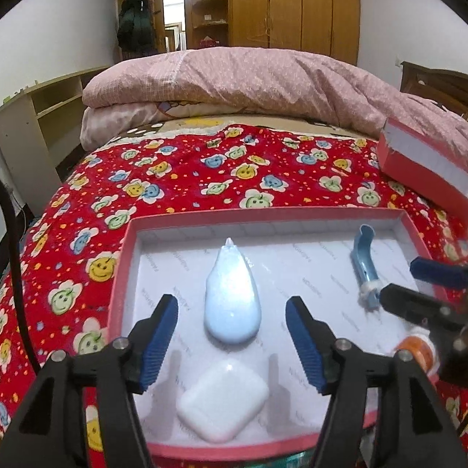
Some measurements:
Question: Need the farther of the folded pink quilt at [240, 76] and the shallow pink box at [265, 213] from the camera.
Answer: the folded pink quilt

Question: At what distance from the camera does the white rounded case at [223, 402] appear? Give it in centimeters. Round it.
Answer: 11 cm

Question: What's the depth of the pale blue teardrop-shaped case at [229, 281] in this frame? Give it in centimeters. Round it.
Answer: 17 cm

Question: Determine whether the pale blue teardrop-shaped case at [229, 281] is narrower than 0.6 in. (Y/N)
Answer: N

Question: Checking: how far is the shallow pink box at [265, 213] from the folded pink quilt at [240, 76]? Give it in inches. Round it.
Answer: 21 in

